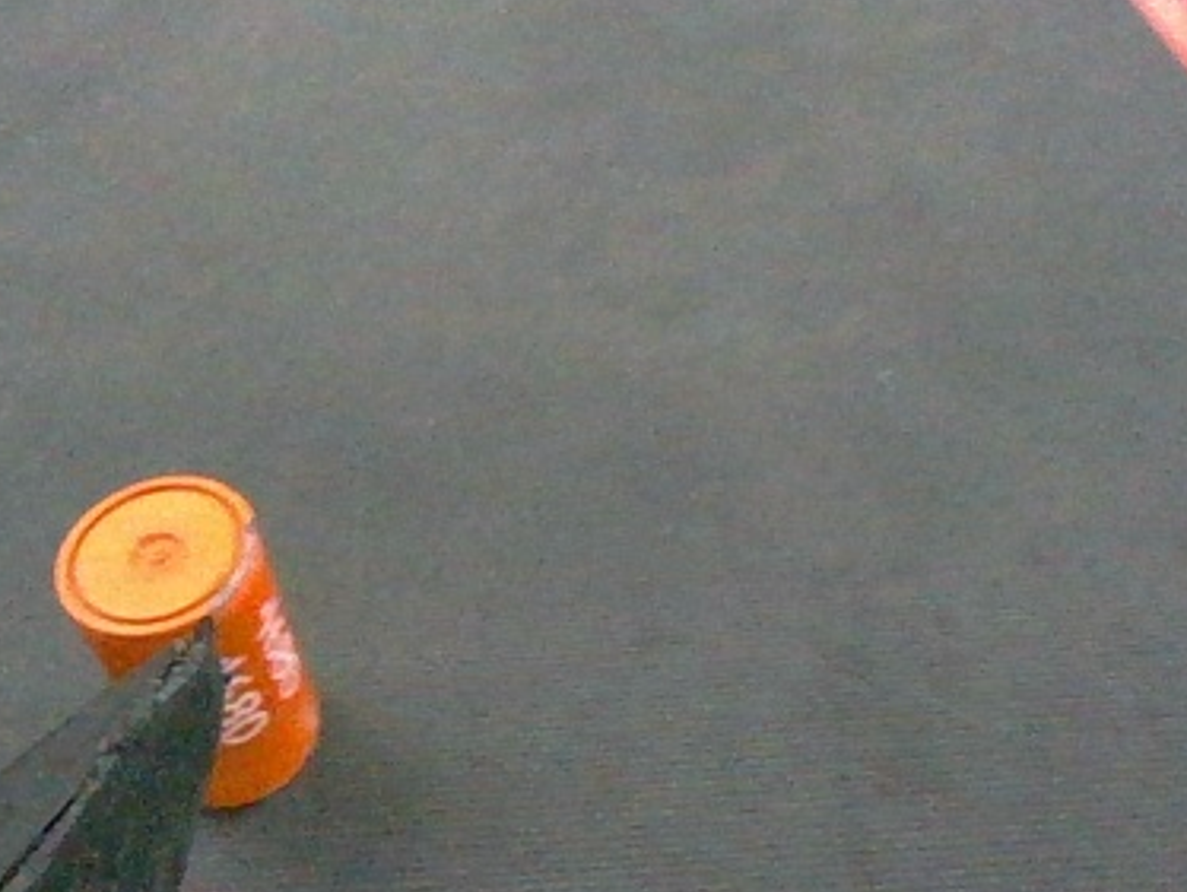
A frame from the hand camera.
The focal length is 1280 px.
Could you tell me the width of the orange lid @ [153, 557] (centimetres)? 4.1 cm
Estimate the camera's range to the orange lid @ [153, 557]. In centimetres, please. 28.6 cm
